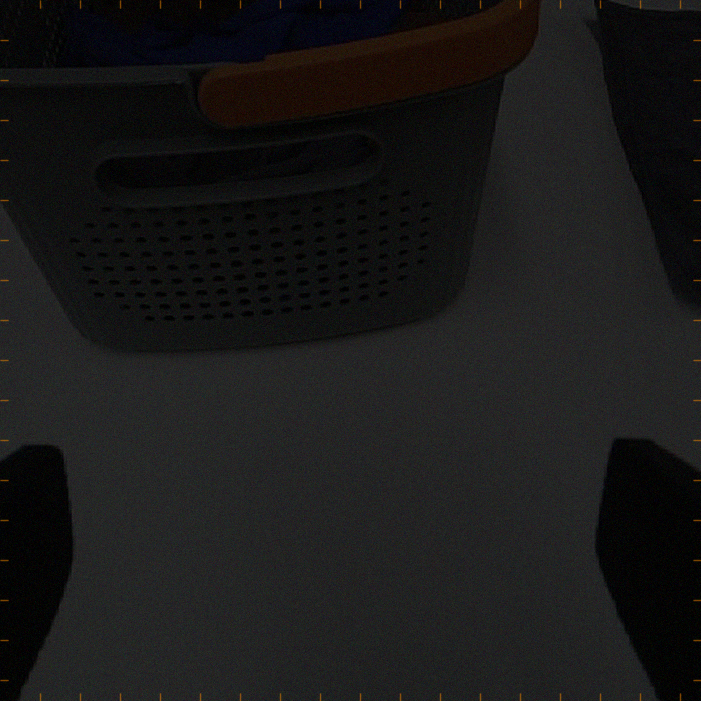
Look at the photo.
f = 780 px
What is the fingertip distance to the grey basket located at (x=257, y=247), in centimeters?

25.5

